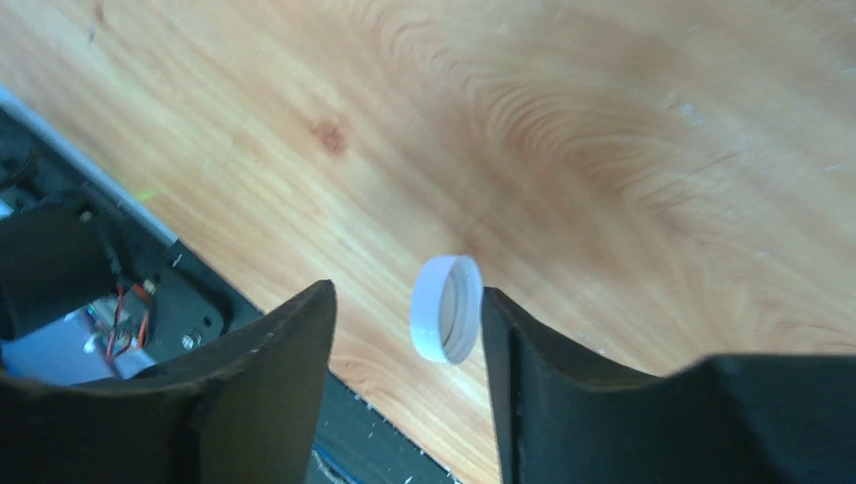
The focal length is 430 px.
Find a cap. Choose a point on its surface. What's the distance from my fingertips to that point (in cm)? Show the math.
Where the fingertips would meet: pixel (406, 292), depth ≈ 14.9 cm
Cap: pixel (447, 289), depth ≈ 14.7 cm
Ahead = object depth − fingertip depth = 14.7 − 14.9 = -0.2 cm
Right of the fingertips ≈ 1.4 cm
Down from the fingertips ≈ -0.1 cm
Straight-line distance = √(ahead² + right² + down²) = √((-0.2)² + 1.4² + (-0.1)²) = 1.4 cm
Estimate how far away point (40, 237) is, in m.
0.224
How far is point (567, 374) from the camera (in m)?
0.070
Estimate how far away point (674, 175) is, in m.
0.131
